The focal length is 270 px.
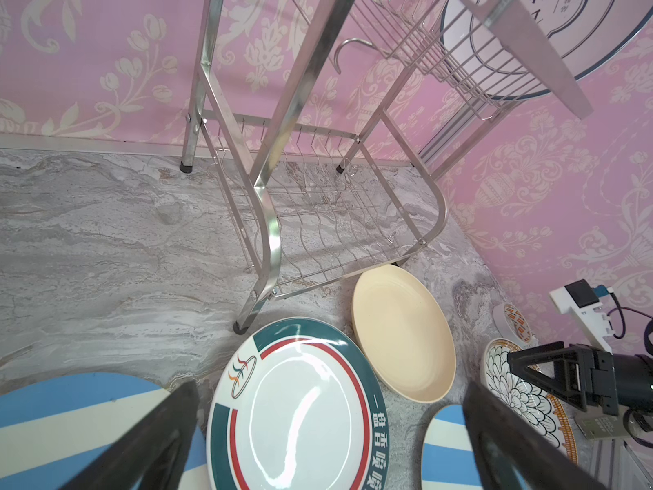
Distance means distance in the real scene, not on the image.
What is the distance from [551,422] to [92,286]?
0.71 m

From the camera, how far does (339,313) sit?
1.329 feet

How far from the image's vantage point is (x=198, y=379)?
0.904 ft

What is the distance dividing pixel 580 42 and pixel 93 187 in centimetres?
54.9

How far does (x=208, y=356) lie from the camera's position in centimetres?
29.0

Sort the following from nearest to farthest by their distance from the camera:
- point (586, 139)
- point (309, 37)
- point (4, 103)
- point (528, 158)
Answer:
point (309, 37)
point (4, 103)
point (586, 139)
point (528, 158)

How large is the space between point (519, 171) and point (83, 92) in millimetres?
862

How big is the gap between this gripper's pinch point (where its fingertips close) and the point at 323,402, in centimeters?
25.7

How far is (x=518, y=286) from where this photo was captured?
0.73 metres

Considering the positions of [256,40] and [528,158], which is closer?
[256,40]

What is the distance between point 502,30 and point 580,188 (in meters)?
0.71

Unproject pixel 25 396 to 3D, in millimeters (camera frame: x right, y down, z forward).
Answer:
(-223, 105, 208)

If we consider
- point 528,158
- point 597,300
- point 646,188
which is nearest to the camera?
point 597,300

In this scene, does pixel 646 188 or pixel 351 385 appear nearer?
pixel 351 385

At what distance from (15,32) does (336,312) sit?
43.7 centimetres

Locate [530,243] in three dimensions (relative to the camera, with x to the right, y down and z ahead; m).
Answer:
(0.525, -0.003, 0.699)

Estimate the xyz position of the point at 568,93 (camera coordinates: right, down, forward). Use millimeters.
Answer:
(184, -108, 204)

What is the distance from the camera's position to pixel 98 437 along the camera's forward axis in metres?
0.22

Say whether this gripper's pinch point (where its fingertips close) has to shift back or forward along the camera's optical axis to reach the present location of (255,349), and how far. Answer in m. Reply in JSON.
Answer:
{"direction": "forward", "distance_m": 0.206}

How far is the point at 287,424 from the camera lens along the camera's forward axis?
29.1 cm

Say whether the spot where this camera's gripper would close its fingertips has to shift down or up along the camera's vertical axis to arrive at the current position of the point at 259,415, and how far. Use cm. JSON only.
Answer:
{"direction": "down", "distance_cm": 11.2}

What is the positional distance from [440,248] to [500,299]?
197mm

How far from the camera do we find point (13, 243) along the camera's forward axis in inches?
10.09

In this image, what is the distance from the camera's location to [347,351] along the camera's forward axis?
0.36 metres

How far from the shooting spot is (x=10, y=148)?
29.5 centimetres

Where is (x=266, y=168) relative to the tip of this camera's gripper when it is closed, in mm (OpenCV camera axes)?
(-49, -107, 127)

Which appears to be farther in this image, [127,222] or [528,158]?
[528,158]
